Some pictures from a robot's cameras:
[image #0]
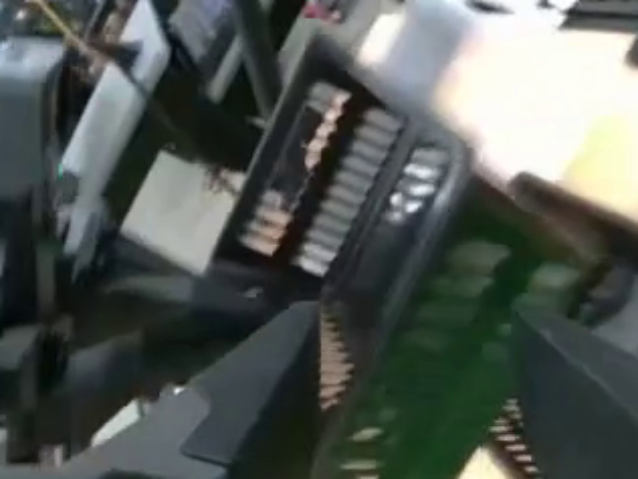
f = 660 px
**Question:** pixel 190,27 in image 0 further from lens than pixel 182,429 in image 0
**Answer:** yes

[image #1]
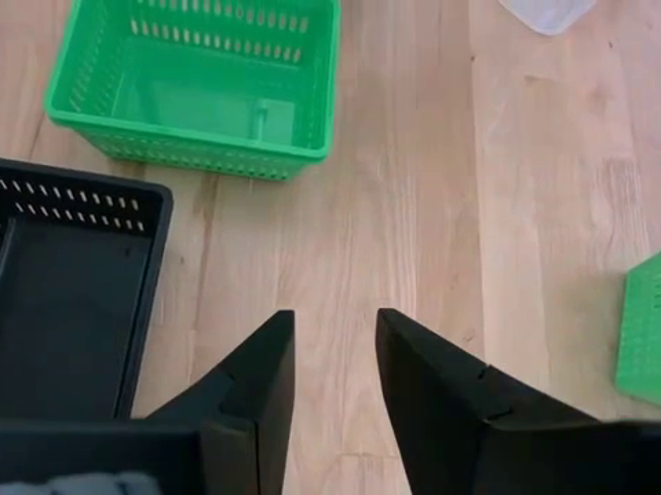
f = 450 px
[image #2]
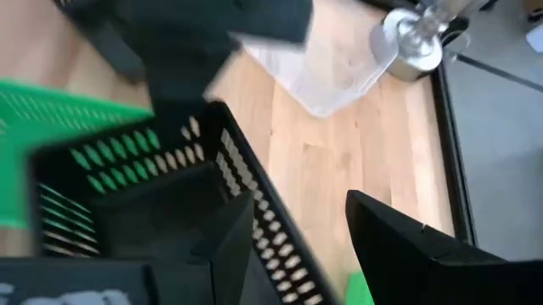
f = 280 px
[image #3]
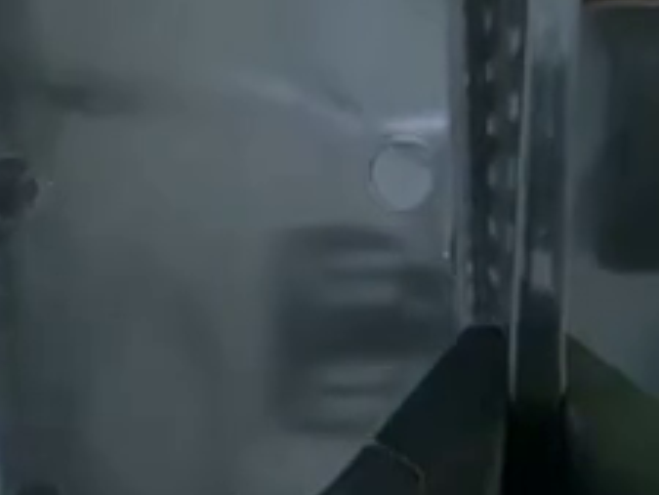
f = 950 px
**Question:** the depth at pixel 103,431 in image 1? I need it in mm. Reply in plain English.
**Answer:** 33 millimetres from the camera.

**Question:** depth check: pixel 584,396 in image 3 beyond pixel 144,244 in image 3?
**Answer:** no

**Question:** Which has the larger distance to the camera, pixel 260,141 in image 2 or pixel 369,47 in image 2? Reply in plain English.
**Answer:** Probably pixel 369,47 in image 2.

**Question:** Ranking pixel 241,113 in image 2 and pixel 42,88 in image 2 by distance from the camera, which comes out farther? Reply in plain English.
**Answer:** The farther one is pixel 241,113 in image 2.

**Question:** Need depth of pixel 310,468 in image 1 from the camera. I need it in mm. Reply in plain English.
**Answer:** Looks like 249 millimetres.

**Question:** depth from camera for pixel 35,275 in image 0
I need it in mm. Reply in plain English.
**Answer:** Somewhere near 203 millimetres.

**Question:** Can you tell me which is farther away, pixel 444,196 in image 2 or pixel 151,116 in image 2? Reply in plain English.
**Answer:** Pixel 444,196 in image 2 is further.

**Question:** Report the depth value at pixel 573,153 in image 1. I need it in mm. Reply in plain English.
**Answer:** Roughly 359 millimetres.

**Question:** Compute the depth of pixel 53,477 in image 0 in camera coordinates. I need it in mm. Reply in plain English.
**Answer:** Looks like 36 millimetres.

